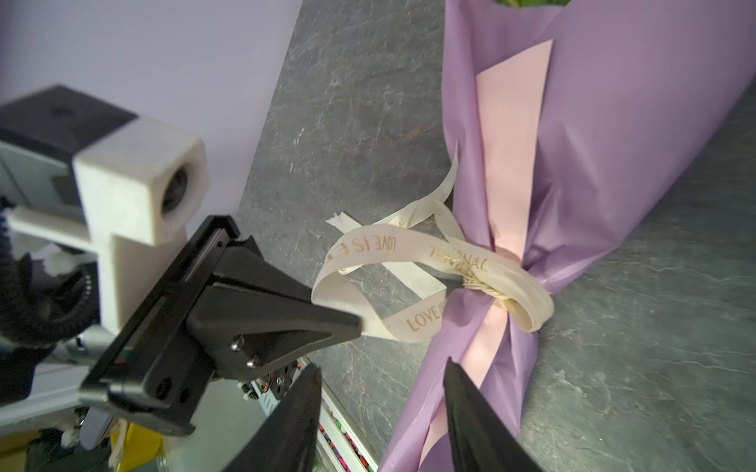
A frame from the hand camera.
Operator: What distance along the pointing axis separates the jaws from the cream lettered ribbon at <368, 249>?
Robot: 78 millimetres
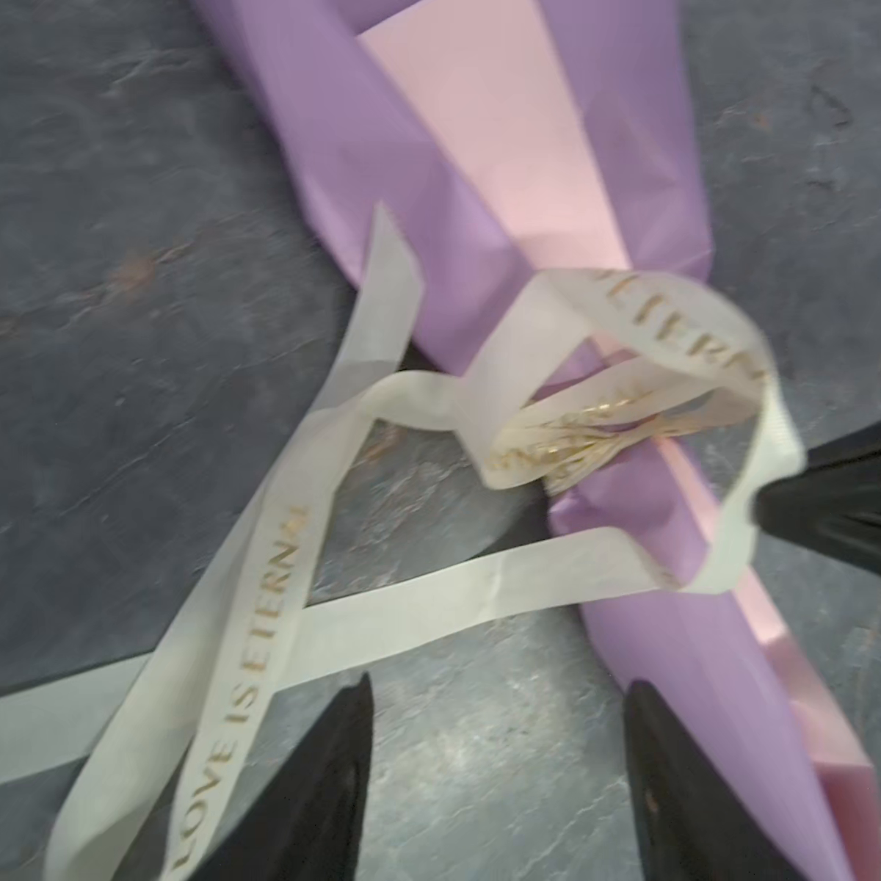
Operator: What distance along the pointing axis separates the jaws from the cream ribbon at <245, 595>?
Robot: 83 millimetres
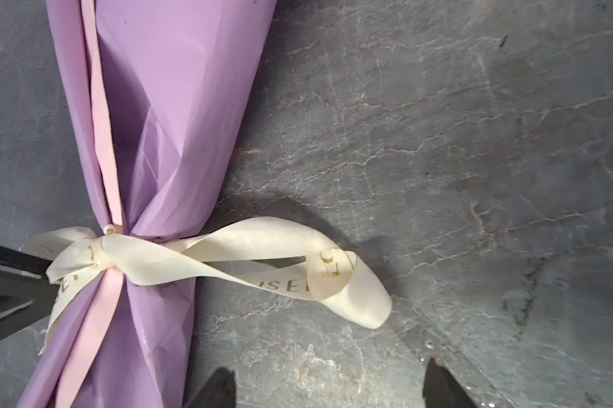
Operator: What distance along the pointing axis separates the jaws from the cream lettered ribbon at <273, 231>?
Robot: 92 millimetres
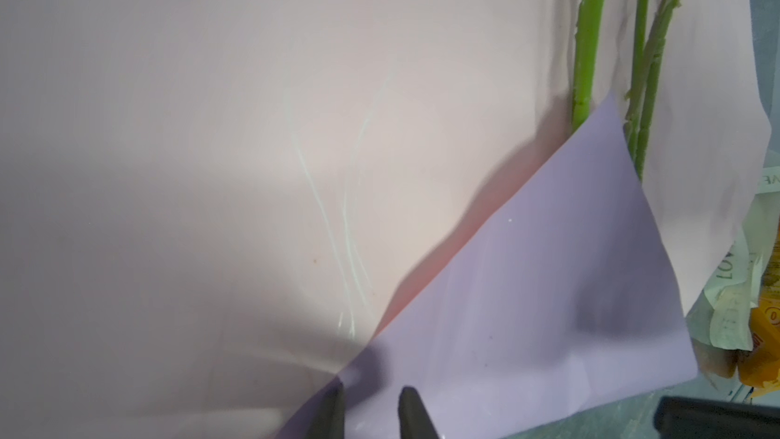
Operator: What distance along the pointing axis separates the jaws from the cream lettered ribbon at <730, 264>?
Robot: 186 millimetres
